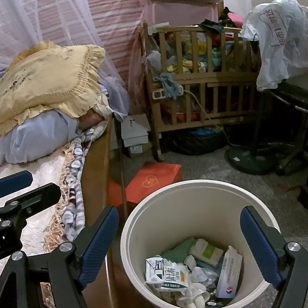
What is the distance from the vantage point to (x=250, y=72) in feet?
3.268

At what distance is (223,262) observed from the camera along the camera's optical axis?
35.5cm

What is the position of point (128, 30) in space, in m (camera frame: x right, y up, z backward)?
(-0.256, 1.058, -1.357)

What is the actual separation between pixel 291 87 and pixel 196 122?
0.633 metres

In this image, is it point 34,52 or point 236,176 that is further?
point 236,176

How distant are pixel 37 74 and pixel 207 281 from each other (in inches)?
31.98

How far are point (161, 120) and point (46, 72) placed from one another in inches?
28.99

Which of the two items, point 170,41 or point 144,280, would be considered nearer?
point 144,280

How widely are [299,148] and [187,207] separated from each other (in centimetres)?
102.6

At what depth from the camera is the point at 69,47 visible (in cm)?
62.3

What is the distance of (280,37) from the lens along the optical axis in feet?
1.878

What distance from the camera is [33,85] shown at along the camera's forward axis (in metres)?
0.519

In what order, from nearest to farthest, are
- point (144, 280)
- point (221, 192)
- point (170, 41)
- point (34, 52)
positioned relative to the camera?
point (144, 280) < point (221, 192) < point (34, 52) < point (170, 41)

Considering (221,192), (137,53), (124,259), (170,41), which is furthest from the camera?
(137,53)

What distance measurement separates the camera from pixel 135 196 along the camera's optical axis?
86.1 cm

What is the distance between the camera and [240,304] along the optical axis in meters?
0.163

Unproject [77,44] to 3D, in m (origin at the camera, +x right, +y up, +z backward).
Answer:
(-0.377, 0.518, -0.731)

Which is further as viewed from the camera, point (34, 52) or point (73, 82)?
point (34, 52)

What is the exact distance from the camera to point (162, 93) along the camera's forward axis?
0.993 m

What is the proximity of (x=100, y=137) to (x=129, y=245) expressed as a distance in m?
0.430

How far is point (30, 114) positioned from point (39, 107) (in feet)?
0.122

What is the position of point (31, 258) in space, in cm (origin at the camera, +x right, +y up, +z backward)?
(-6.4, -5.1, -6.9)

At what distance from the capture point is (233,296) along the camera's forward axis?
0.302m
